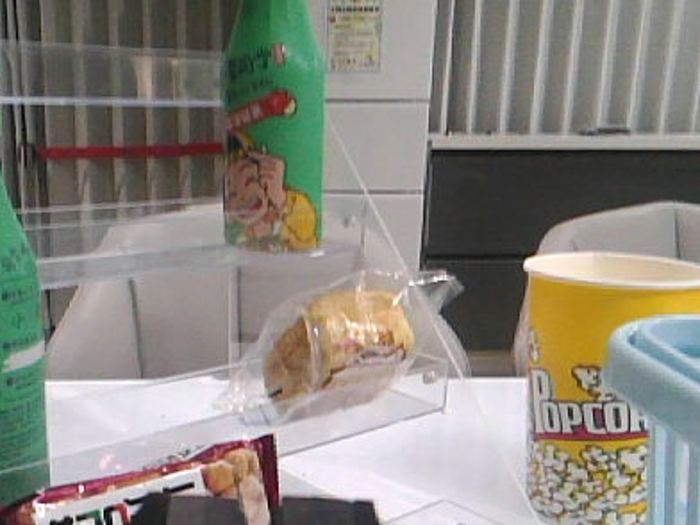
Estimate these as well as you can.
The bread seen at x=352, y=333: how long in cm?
8.4 centimeters
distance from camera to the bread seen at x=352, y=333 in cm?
48.2 centimeters
